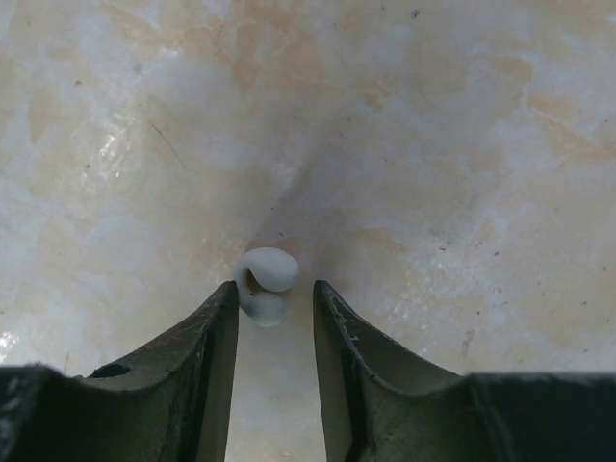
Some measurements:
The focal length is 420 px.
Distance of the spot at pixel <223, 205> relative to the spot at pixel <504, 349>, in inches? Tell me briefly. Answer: Around 4.5 inches, point to point.
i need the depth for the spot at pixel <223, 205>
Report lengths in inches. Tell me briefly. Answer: Estimated at 5.8 inches.
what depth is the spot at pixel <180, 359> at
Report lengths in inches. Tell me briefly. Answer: The depth is 3.1 inches.
